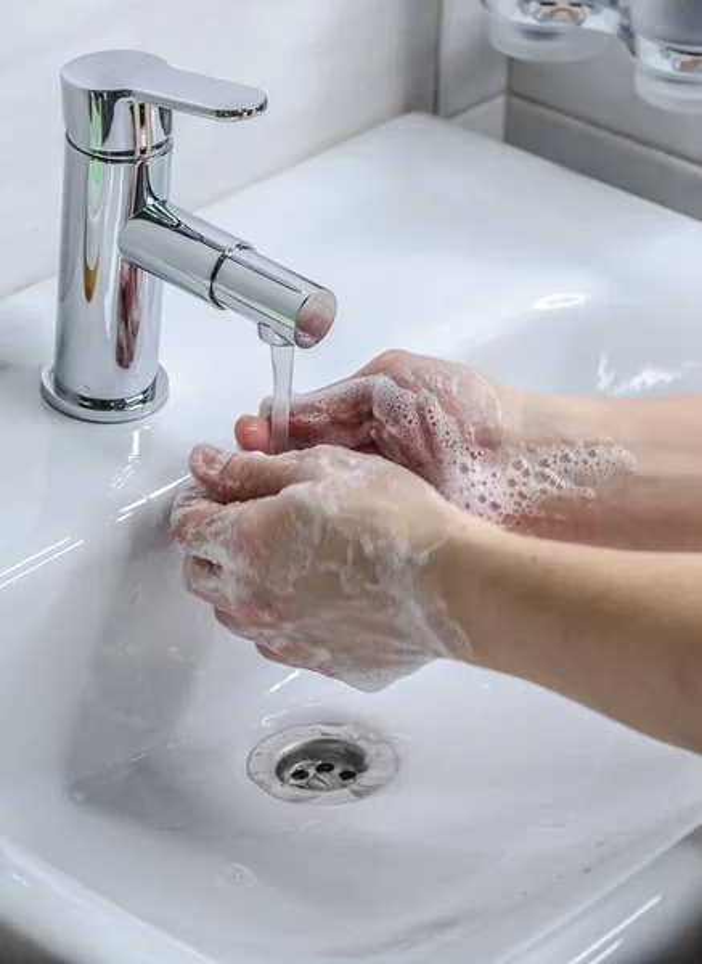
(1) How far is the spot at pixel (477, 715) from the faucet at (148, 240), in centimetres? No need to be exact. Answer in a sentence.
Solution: It's about 27cm.
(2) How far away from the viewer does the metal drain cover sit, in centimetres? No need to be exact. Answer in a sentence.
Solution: I'd say 113cm.
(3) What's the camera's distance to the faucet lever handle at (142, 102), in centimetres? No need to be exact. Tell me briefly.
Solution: 104cm from the camera.
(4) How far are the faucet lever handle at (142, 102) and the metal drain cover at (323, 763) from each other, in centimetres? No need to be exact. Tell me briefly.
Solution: Best guess: 31cm.
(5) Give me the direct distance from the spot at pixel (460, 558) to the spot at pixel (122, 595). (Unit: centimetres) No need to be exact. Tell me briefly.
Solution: Around 17cm.
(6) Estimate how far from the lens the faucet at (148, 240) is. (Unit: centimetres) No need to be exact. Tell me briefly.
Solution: About 106cm.
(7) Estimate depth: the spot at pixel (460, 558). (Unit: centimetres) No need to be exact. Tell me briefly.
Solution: About 101cm from the camera.
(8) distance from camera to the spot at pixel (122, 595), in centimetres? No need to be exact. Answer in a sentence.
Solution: That's 110cm.
